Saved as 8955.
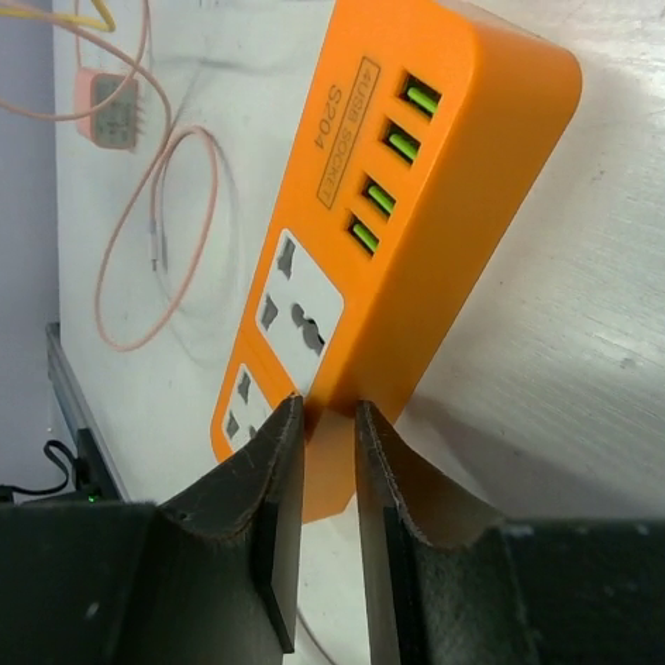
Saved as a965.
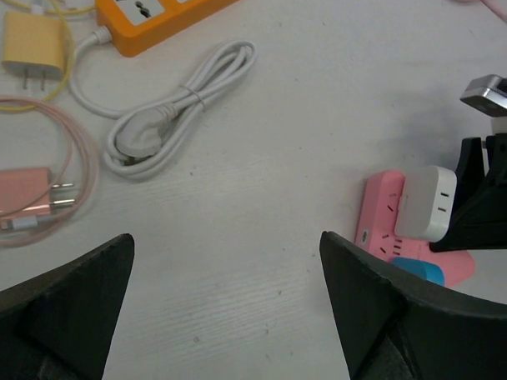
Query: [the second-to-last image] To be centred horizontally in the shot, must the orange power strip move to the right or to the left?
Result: left
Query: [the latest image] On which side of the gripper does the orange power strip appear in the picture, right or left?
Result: left
